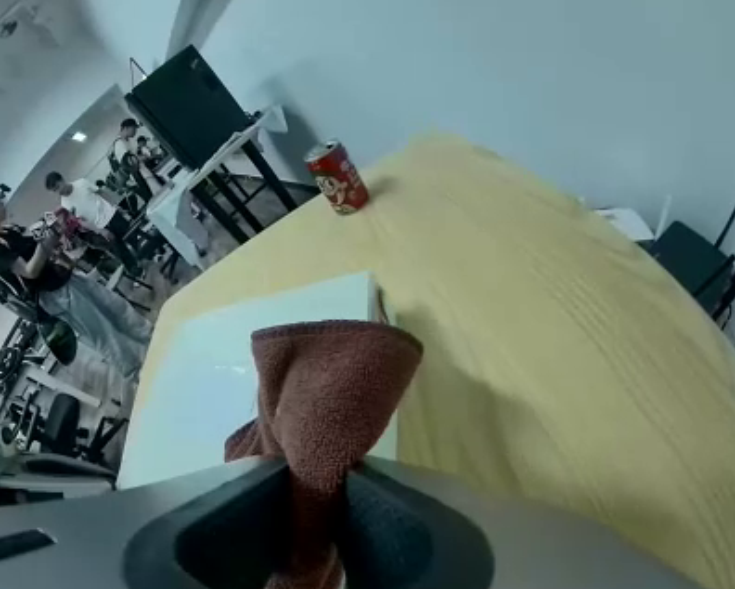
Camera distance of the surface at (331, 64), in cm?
98.8 centimetres
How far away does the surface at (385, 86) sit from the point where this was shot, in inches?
36.8 inches
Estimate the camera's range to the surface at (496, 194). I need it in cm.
28.3 centimetres
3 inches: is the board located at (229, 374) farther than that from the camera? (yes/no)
yes
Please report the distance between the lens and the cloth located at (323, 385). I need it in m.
0.098 metres
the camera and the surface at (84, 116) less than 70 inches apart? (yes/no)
no
